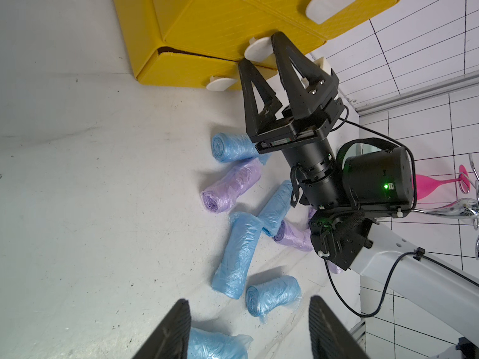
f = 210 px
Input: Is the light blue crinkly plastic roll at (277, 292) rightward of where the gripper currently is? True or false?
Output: true
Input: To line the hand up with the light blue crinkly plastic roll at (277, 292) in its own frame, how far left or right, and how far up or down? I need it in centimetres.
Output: 5.5 centimetres to the right, 21.4 centimetres down
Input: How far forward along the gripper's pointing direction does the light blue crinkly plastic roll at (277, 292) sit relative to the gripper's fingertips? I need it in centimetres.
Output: 17.2 centimetres
